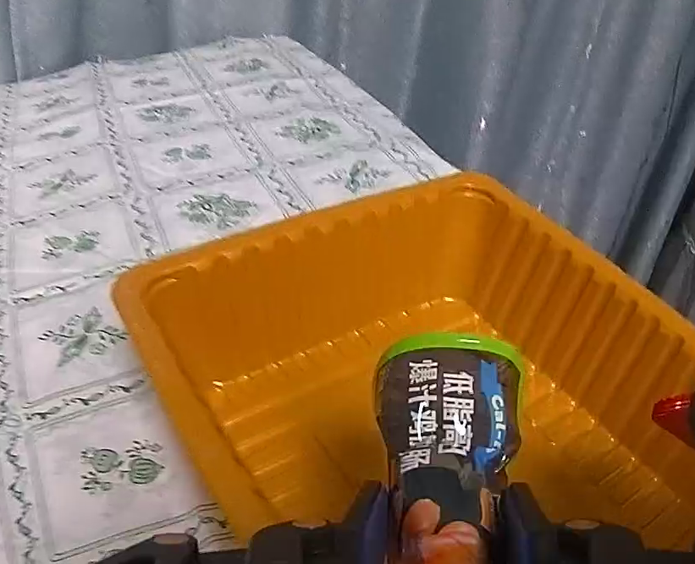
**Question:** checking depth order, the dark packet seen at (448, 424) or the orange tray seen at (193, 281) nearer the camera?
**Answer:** The dark packet

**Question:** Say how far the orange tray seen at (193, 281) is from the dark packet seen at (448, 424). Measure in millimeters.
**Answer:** ~163 millimeters

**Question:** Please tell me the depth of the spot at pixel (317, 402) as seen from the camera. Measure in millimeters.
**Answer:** ~302 millimeters

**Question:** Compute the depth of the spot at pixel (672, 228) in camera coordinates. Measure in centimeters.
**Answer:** ~128.4 centimeters

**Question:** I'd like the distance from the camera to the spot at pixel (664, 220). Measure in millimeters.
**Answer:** ~1260 millimeters

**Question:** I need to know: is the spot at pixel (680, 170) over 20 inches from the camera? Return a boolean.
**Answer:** True

